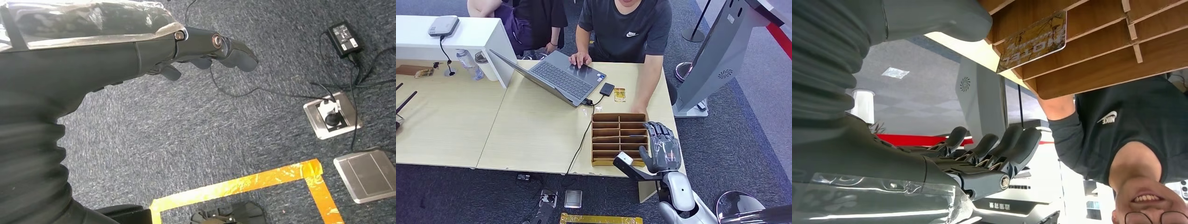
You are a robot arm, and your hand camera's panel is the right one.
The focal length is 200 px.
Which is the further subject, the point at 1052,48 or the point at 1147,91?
the point at 1147,91

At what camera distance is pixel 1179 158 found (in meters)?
0.616

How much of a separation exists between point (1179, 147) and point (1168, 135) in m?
0.042

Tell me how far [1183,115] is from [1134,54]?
67.1cm

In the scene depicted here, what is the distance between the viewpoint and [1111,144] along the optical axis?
642 mm

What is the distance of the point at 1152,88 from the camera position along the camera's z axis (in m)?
0.667

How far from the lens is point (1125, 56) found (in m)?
0.178

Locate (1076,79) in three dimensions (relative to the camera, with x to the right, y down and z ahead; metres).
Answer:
(0.088, -0.036, 0.201)

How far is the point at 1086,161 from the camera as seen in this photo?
64.4 centimetres

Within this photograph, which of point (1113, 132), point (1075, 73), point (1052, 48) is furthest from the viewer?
point (1113, 132)

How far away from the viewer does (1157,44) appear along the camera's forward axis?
0.166 m

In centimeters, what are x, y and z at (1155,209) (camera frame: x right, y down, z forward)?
(37.3, 21.3, 44.8)

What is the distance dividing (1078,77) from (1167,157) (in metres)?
0.651

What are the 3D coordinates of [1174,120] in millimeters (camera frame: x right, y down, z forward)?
(588, 19, 632)

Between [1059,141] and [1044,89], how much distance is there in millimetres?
431

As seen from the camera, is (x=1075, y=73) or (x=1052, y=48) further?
(x=1075, y=73)

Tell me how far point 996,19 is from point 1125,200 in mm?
560

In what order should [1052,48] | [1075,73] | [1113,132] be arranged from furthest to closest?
1. [1113,132]
2. [1075,73]
3. [1052,48]

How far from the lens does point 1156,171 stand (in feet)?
1.952

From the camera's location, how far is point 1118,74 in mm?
178

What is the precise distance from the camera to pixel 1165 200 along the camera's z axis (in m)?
0.457

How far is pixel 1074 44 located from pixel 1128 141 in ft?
1.997
